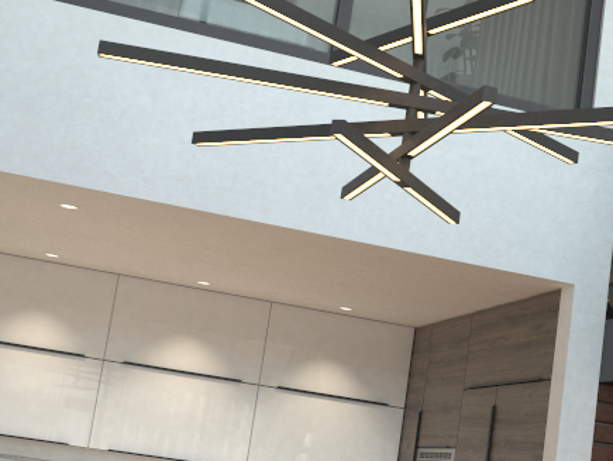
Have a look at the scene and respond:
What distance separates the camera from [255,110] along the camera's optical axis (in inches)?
198

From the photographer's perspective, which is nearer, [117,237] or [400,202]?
[400,202]

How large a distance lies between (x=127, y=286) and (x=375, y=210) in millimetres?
2222

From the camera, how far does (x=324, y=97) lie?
5.11m

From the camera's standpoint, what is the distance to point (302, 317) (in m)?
7.08

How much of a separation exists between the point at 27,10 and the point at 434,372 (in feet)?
10.0

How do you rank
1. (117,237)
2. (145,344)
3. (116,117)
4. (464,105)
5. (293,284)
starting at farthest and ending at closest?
(145,344), (293,284), (117,237), (116,117), (464,105)

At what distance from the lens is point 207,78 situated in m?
5.00

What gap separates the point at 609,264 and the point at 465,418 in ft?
4.24

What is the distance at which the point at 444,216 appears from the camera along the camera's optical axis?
257cm

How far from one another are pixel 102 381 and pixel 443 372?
1.83 meters

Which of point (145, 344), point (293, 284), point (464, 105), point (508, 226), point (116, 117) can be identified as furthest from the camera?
point (145, 344)

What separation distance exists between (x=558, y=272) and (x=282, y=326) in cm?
220

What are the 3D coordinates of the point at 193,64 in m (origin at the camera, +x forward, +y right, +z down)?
(2.37, -0.21, -0.31)

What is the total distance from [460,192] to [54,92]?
1678 mm

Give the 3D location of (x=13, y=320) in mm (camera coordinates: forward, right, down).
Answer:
(6705, -1547, 479)

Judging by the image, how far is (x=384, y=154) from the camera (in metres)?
2.26

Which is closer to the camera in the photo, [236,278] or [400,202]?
[400,202]

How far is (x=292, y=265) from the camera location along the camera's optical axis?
5821mm

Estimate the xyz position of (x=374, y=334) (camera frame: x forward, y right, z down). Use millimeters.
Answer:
(7171, 391, 601)

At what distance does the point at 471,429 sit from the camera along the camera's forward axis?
6.08 meters

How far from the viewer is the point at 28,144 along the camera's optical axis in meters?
4.79

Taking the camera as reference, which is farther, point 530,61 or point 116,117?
point 530,61
